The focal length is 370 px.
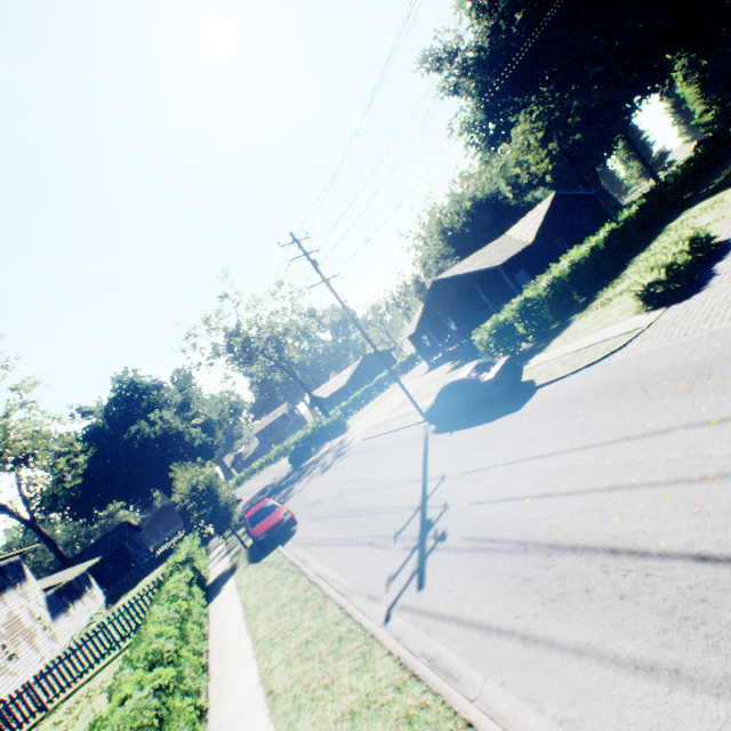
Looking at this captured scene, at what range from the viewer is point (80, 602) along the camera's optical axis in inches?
1224

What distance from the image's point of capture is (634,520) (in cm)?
502

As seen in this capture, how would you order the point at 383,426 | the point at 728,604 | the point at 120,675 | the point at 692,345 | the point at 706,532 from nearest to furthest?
the point at 728,604, the point at 706,532, the point at 120,675, the point at 692,345, the point at 383,426

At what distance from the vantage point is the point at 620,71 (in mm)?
41219

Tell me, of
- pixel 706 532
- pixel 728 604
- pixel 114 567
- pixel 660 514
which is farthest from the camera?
pixel 114 567

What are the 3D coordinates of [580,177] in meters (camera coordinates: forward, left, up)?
(52.62, -31.00, 27.05)

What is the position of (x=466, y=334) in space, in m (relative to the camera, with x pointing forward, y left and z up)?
(35.69, -9.87, 3.07)

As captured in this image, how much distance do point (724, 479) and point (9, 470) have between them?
197ft

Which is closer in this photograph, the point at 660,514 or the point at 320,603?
the point at 660,514

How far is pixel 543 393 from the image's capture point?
11578mm

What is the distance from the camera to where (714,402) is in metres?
6.05

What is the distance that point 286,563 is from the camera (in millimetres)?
12633

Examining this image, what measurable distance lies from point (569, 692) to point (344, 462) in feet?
67.0

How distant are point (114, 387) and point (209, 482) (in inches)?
1997

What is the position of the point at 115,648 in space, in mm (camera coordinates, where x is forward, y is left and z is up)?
(17594, 12013, -13608)

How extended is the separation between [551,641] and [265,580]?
1068 centimetres

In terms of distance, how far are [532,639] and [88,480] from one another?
2328 inches

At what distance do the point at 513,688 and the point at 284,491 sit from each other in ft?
88.0

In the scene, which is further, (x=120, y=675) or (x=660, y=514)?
(x=120, y=675)

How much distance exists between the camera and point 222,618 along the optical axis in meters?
11.9

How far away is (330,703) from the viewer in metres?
5.49

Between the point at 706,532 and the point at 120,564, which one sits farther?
the point at 120,564

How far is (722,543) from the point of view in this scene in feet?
13.1
